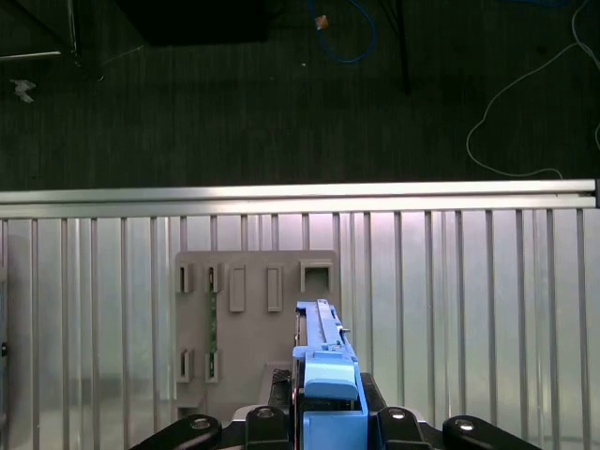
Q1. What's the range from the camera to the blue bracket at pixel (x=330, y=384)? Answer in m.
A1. 0.11

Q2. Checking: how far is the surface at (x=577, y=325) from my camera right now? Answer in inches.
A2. 19

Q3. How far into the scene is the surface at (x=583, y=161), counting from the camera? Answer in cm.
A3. 131

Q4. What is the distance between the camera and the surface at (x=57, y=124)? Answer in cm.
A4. 130

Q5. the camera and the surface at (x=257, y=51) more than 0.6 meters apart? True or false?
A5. true

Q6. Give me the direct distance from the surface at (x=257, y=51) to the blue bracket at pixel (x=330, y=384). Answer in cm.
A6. 138

